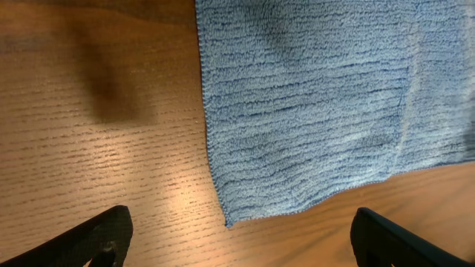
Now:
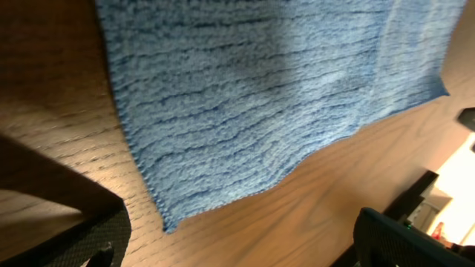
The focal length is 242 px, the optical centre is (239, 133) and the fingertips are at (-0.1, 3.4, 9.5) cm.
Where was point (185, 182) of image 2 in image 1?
[240, 198]
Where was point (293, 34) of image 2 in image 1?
[316, 112]
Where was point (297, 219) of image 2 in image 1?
[335, 245]
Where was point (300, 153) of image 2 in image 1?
[328, 190]
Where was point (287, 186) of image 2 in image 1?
[322, 214]
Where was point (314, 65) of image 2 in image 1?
[336, 129]
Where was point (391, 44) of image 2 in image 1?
[421, 107]
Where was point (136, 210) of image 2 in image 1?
[211, 210]
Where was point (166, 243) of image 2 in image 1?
[227, 236]
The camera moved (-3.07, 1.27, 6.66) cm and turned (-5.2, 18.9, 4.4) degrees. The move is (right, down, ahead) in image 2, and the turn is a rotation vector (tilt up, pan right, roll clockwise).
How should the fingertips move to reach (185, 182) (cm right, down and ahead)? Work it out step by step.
Same point in image 1: (240, 198)
Lens distortion: small
With the camera's turn undone = (240, 198) rotated by (5.2, -18.9, -4.4) degrees = (163, 180)
Disparity in x = 163 - 185 = -22 px
Pixels from centre = 163 - 239 = -76 px
Depth = (focal length × move right - pixels from centre × move ahead) / disparity = (242 × (-3.07) - (-76) × 6.66) / (-22) = (-742.94 - (-506.16)) / (-22) = -236.78 / (-22) = 10.8 cm
Right of the camera = (x - centre x) × depth / focal length = (185 - 239) × 10.8 / 242 = -2.4 cm
Down from the camera = (y - centre y) × depth / focal length = (182 - 133) × 10.8 / 242 = 2.2 cm
From the fingertips = (right, down, depth) - fingertips = (-2.4, 2.2, 10.8) - (-0.1, 3.4, 9.5) = (-2.3, -1.2, 1.3) cm
Would closing now pinch that exact spot? no
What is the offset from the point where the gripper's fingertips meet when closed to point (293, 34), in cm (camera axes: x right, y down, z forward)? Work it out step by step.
Same point in image 1: (316, 112)
Lens distortion: small
With the camera's turn undone = (316, 112) rotated by (5.2, -18.9, -4.4) degrees = (232, 88)
Disparity in x = 232 - 293 = -61 px
Pixels from centre = 232 - 239 = -7 px
Depth = (focal length × move right - pixels from centre × move ahead) / disparity = (242 × (-3.07) - (-7) × 6.66) / (-61) = (-742.94 - (-46.62)) / (-61) = -696.32 / (-61) = 11.4 cm
Right of the camera = (x - centre x) × depth / focal length = (293 - 239) × 11.4 / 242 = 2.5 cm
Down from the camera = (y - centre y) × depth / focal length = (34 - 133) × 11.4 / 242 = -4.7 cm
From the fingertips = (right, down, depth) - fingertips = (2.5, -4.7, 11.4) - (-0.1, 3.4, 9.5) = (2.6, -8.1, 1.9) cm
Would closing now pinch that exact spot? no
